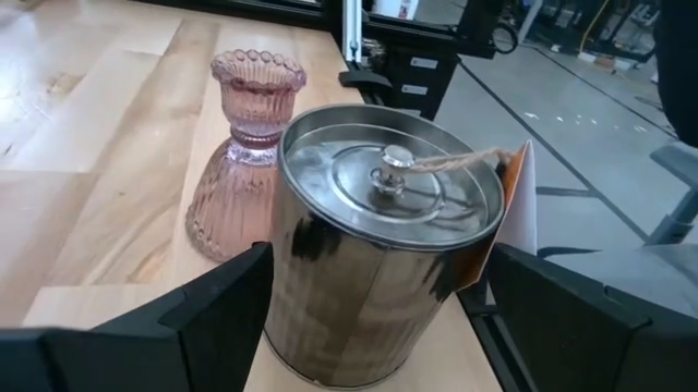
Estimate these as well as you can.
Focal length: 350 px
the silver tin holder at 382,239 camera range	10 cm
